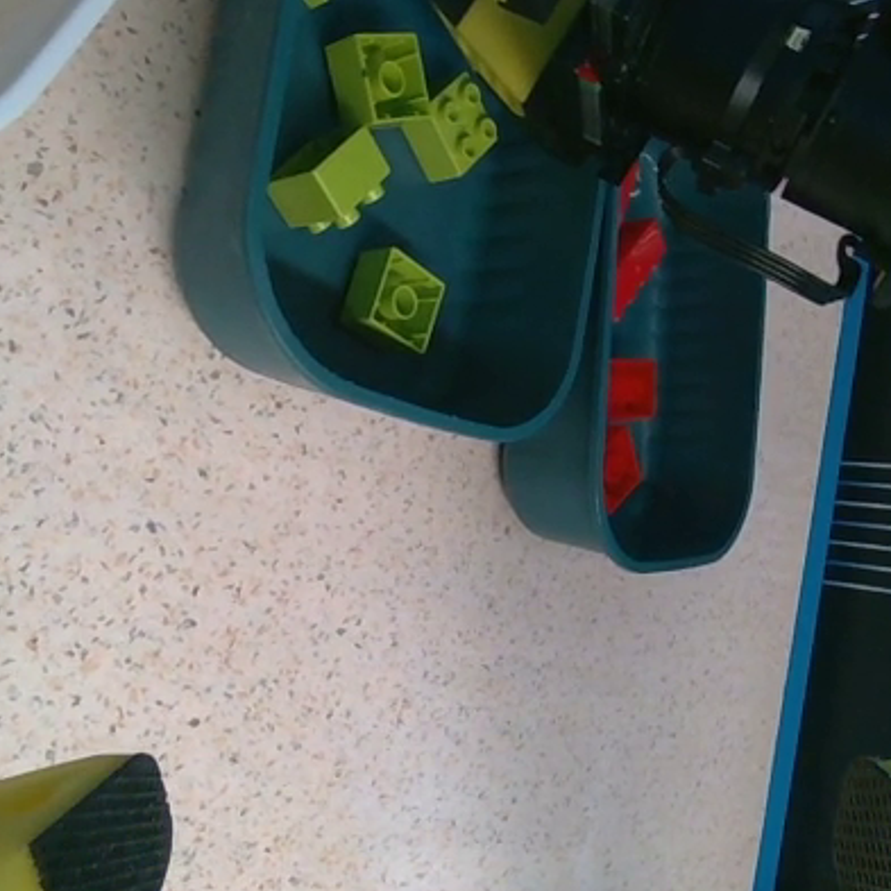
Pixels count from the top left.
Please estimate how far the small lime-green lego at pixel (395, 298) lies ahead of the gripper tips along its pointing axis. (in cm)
28.0 cm forward.
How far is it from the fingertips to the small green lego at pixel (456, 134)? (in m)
It's 0.328 m.
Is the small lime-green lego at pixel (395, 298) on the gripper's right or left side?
I'm going with left.
